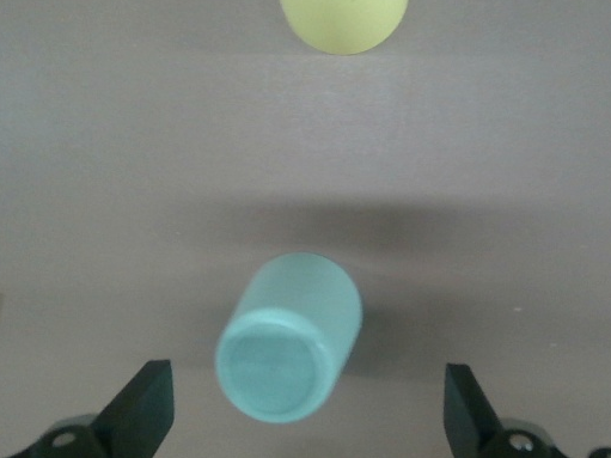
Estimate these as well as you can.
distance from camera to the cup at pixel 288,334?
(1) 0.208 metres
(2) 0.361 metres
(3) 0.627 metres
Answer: (1) 0.208 metres
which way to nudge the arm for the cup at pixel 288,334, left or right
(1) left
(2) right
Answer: (1) left
